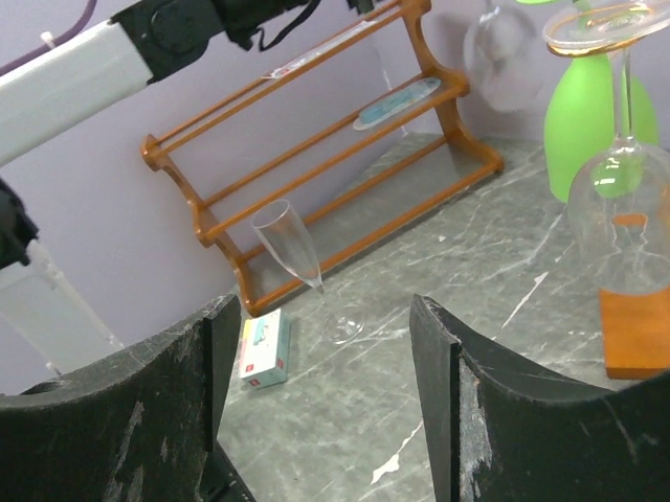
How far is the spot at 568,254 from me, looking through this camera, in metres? 0.566 m or so.
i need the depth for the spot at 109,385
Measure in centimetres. Approximately 7.1 cm.
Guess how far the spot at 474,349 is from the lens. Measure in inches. Roughly 3.6 in from the viewpoint.
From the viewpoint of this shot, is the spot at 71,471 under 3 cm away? No
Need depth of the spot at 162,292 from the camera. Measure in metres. 0.825 m or so.
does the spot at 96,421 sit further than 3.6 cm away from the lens Yes
